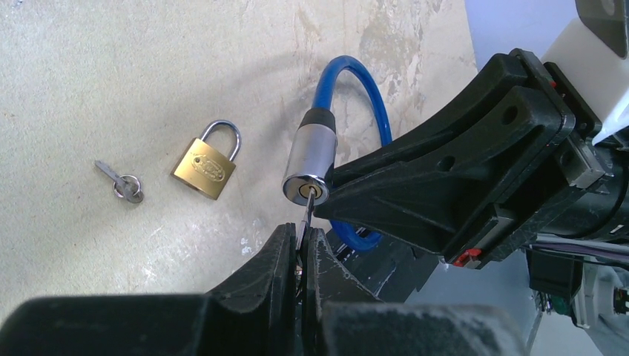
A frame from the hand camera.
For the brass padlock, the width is 4 centimeters.
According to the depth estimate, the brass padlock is 23 centimeters from the camera.
